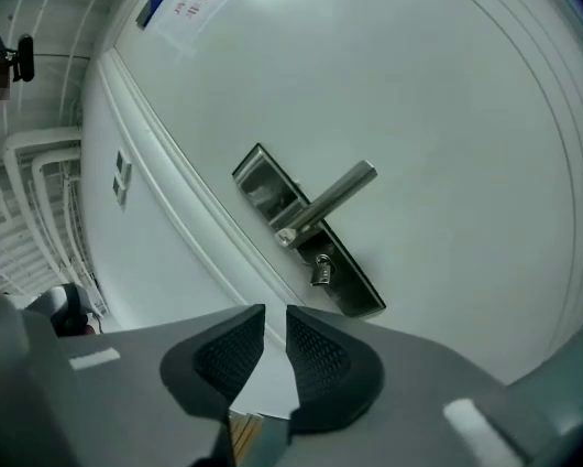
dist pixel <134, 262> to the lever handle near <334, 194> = 82.5 cm.
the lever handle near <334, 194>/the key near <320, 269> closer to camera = The lever handle.
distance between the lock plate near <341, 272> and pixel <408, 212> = 12.8 cm.
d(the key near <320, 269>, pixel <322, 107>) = 21.9 cm.
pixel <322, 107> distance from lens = 18.0 cm.
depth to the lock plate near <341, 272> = 24.8 cm.
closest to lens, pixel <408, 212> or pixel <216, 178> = Pixel <408, 212>.
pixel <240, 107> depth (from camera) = 20.9 cm.
